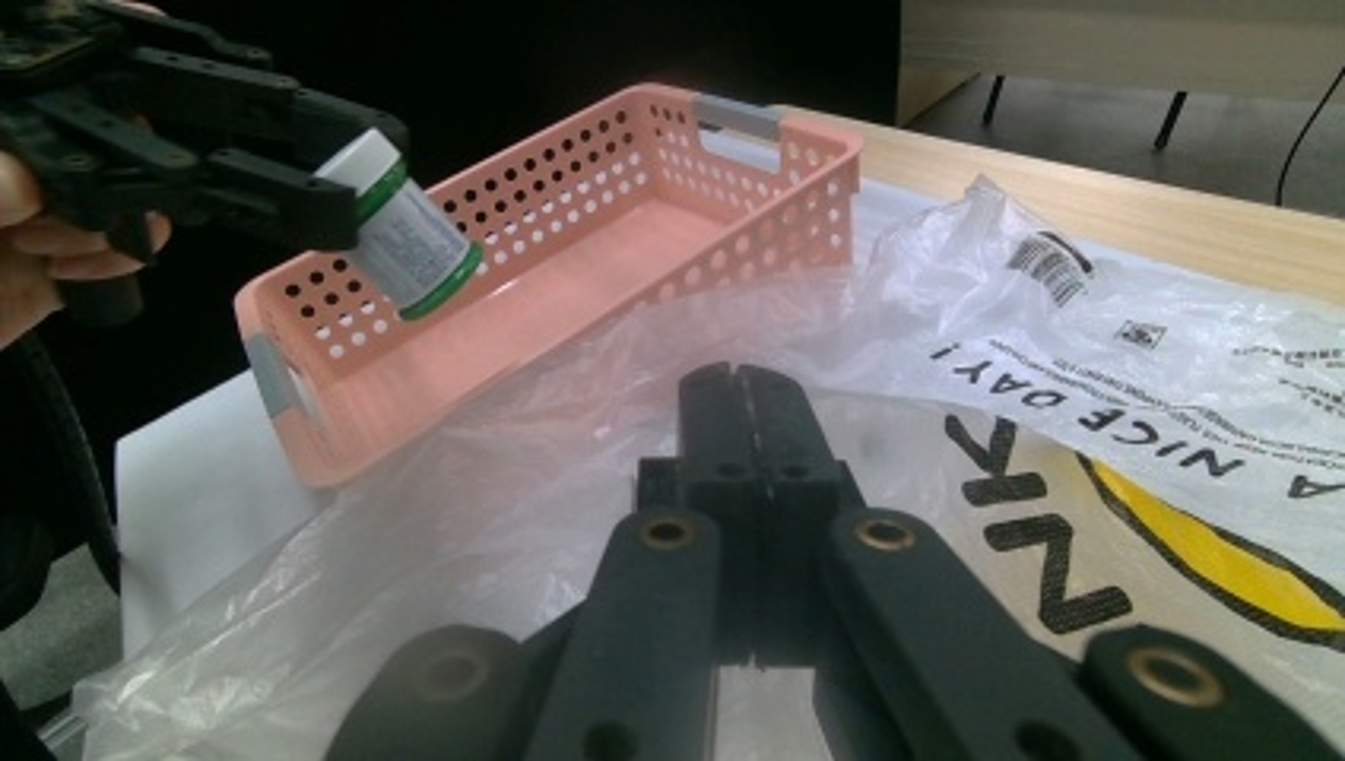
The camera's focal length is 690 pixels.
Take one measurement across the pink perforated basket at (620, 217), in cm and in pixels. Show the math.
True size: about 30.5 cm
Opposite edges: (259, 383), (840, 129)
Apparent size = sqrt((840 - 259)^2 + (383 - 129)^2) = 634 px
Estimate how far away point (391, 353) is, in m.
0.445
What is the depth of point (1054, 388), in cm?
28.5
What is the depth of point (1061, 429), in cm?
27.1
